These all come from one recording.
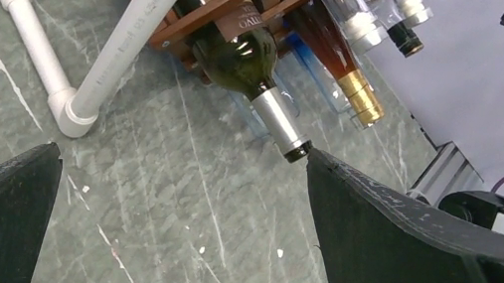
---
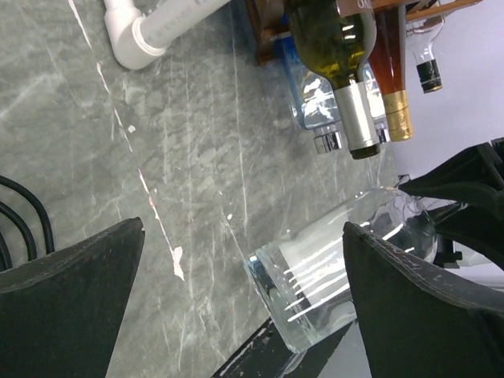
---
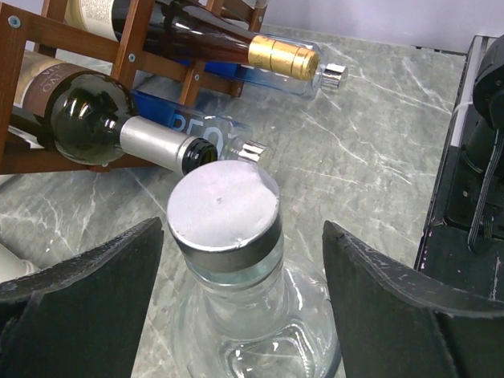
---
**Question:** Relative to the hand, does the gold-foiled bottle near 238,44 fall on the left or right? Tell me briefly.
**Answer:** Left, I think.

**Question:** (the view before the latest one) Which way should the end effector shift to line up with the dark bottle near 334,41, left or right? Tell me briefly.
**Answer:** Looks like right.

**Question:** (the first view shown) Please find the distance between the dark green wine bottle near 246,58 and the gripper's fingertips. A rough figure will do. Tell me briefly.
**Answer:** 0.25 meters away.

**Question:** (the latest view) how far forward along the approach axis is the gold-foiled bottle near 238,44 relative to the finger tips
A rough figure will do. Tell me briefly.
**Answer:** About 0.24 meters.

